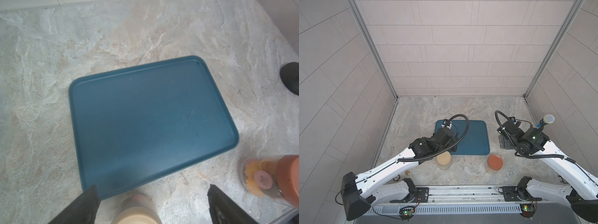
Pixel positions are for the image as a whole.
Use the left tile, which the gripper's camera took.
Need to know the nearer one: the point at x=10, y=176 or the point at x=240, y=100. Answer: the point at x=10, y=176
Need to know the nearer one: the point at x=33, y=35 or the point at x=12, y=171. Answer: the point at x=12, y=171
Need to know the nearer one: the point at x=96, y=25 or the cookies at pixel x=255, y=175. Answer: the cookies at pixel x=255, y=175
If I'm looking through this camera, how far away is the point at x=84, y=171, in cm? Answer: 25.6 centimetres
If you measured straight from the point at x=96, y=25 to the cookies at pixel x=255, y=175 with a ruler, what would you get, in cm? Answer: 54.3 centimetres
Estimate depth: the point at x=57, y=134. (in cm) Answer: 27.7 centimetres
